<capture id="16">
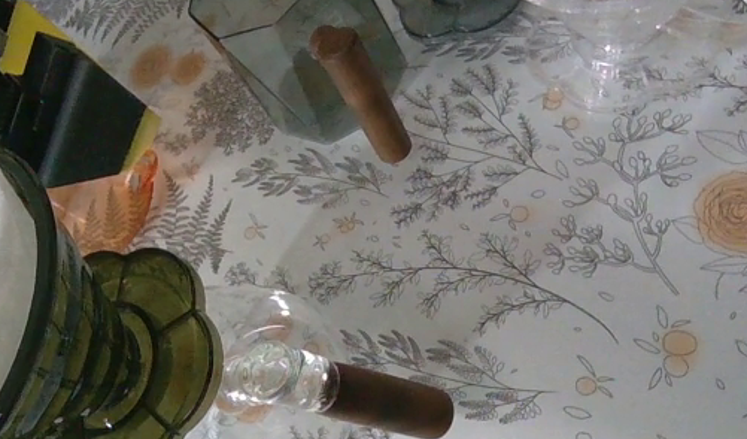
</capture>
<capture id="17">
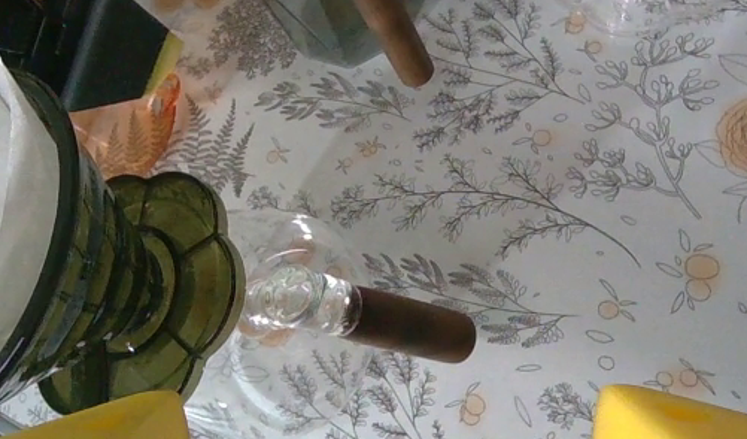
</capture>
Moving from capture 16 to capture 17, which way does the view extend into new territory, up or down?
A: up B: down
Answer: B
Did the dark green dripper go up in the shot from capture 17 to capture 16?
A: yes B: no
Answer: B
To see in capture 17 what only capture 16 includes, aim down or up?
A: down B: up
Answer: B
